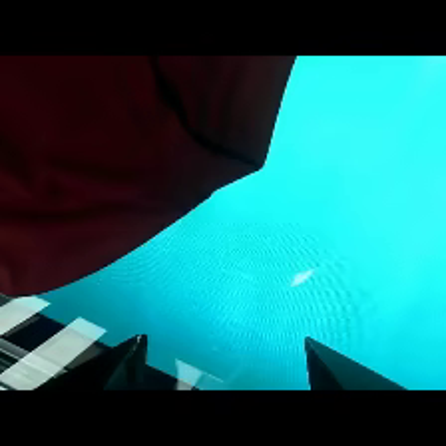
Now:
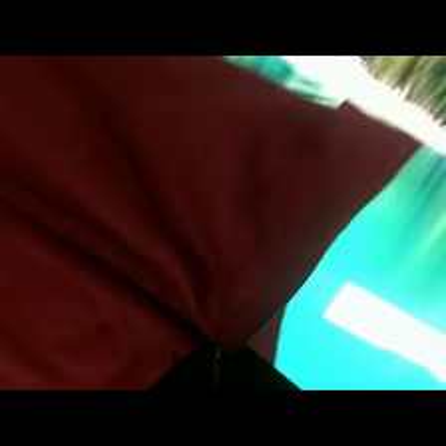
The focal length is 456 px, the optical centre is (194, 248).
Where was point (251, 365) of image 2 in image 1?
on the gripper
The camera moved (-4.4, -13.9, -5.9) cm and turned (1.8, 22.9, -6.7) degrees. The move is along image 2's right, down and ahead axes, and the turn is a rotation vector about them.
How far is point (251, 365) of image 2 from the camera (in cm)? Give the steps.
In image 1: it moves with the camera, so can't triangulate
Depth ≈ 15.6 cm
